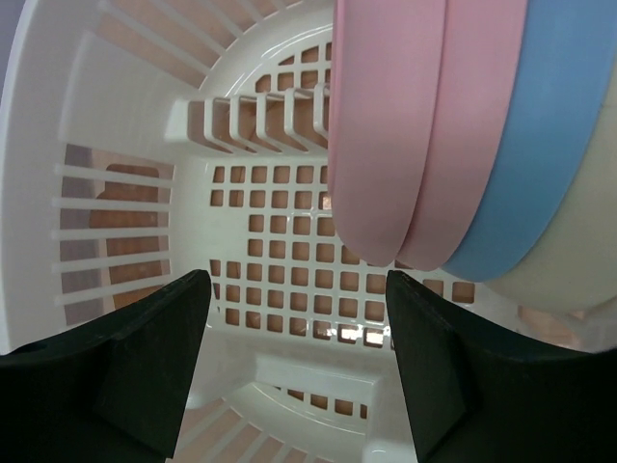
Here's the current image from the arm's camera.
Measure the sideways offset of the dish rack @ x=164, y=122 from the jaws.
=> 4.6 inches to the left, roughly.
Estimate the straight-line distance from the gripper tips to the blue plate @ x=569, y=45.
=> 4.4 inches away.
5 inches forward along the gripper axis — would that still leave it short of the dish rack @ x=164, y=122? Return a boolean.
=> True
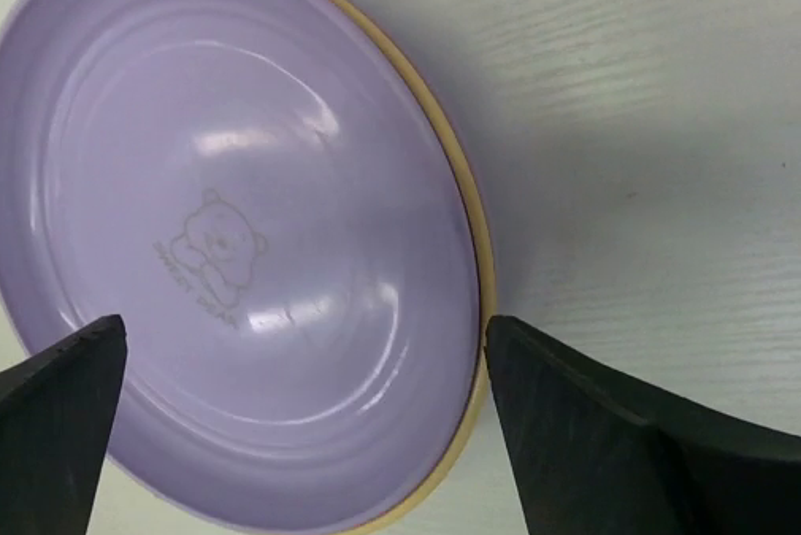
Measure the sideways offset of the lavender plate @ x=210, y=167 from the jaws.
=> 1.3 inches to the left, roughly.
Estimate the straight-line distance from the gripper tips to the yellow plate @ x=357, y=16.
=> 3.4 inches away.
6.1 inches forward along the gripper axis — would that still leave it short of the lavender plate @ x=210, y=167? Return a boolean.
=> False
